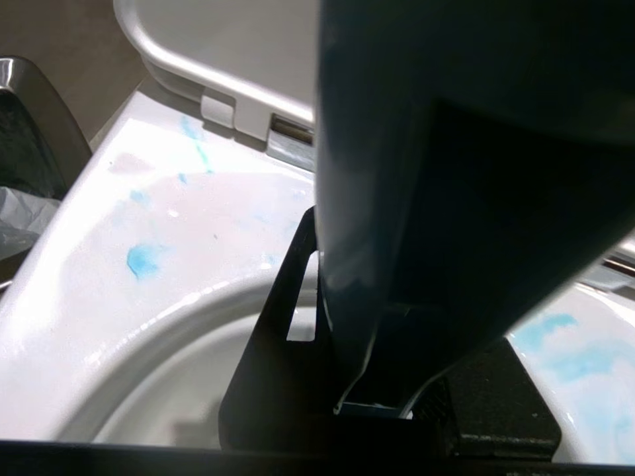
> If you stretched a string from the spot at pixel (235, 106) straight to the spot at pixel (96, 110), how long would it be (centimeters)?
60.0 centimeters.
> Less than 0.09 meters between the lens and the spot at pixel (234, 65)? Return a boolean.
False
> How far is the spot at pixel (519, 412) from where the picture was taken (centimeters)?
7.2 centimeters.
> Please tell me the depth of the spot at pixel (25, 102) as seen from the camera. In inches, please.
15.7 inches.
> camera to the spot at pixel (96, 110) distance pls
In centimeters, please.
71.2 centimeters.
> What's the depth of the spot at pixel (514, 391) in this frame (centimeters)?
7.6 centimeters.
